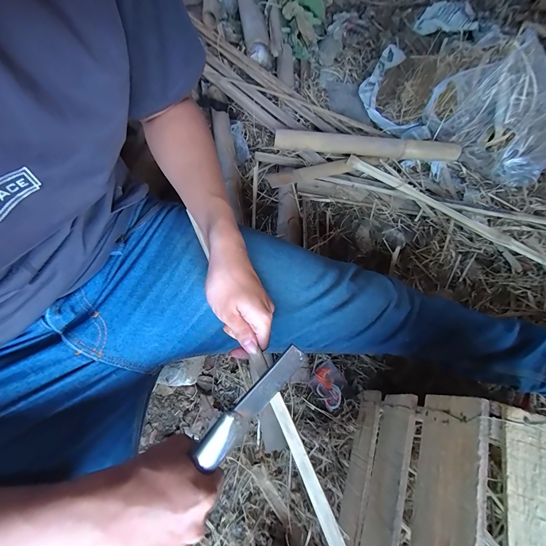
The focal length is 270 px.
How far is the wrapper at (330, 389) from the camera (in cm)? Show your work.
Edges: (314, 368), (341, 403)
True size ≈ 8.5 cm
Size in the image = sqrt((341 - 314)^2 + (403 - 368)^2) = 44 px
Distance = focal length * true size / size in the image = 270 * 8.5 / 44 = 52.2 cm
